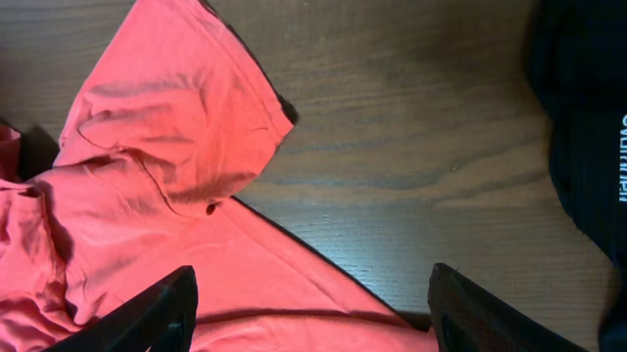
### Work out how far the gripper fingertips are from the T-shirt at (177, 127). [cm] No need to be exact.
23 centimetres

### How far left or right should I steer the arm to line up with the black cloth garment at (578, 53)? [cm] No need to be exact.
16 centimetres right

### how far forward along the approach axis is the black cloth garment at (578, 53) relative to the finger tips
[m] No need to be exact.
0.13 metres

